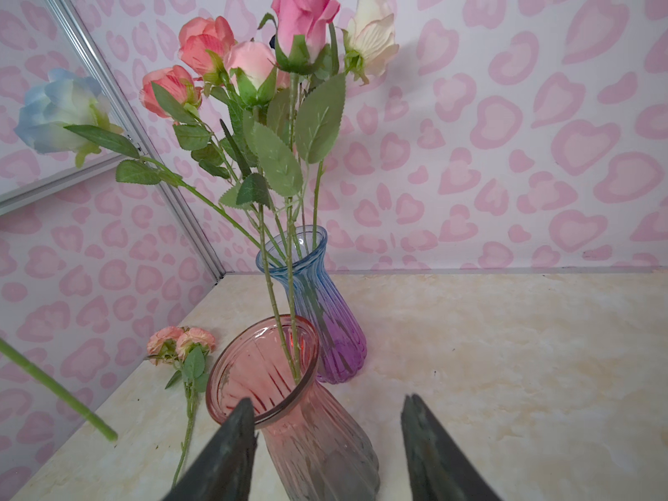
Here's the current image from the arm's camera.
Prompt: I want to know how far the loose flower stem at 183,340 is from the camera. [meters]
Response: ~0.572 m.

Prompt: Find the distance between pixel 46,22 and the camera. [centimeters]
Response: ~58.4 cm.

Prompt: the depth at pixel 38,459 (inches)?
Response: ~21.6 in.

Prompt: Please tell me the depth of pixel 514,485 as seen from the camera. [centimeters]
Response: ~28.4 cm.

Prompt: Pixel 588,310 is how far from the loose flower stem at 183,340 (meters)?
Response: ~0.703 m.

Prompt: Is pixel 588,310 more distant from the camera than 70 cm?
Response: No.

